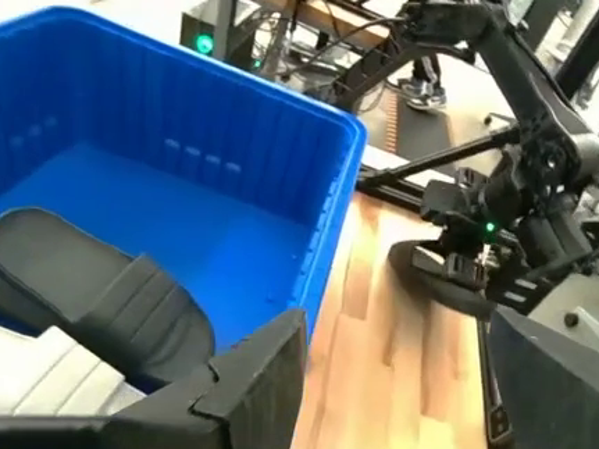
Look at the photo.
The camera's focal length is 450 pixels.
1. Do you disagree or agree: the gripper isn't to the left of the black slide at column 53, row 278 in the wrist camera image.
agree
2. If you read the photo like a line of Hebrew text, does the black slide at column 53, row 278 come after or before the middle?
after
